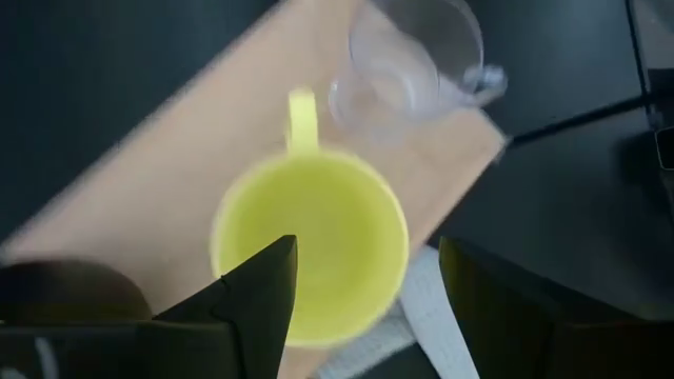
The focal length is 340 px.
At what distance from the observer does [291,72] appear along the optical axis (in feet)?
0.807

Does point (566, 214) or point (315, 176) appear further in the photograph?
point (566, 214)

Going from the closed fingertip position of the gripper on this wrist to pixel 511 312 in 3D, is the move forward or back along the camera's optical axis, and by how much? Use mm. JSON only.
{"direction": "back", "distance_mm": 40}

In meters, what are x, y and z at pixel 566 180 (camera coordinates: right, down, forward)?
(0.217, -0.012, 0.324)

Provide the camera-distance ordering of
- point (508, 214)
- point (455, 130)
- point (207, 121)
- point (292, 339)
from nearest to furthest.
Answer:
point (292, 339), point (207, 121), point (455, 130), point (508, 214)

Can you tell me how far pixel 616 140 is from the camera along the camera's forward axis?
33.8 cm

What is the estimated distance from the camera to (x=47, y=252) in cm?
20.8

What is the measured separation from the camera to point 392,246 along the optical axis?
152 mm

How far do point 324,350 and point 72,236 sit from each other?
0.584 ft

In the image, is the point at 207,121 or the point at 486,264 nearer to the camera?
the point at 486,264

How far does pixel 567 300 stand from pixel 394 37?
24.1cm

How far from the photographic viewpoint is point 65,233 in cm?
21.1

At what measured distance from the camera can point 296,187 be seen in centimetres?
15.8

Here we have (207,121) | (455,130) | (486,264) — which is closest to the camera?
(486,264)

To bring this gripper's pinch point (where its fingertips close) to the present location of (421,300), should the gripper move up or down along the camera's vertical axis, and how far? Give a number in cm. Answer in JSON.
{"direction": "down", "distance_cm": 6.4}

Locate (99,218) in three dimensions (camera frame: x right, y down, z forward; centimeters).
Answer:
(-15.3, 1.6, 21.5)

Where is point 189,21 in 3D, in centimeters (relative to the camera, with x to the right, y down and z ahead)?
(-12.3, -14.0, 27.7)

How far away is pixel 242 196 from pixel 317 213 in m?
0.036

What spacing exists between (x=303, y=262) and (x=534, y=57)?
1.036 feet

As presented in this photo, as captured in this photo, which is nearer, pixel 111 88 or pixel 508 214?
pixel 111 88

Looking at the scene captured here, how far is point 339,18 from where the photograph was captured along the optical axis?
255 mm

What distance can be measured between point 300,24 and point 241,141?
98 millimetres

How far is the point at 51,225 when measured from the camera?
0.210m

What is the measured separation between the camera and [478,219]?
305 mm

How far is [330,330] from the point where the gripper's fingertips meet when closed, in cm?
5.7

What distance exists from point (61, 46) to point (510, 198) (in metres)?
0.392

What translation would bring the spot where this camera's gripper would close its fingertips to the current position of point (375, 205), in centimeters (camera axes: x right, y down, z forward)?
(0.6, -1.3, 4.6)
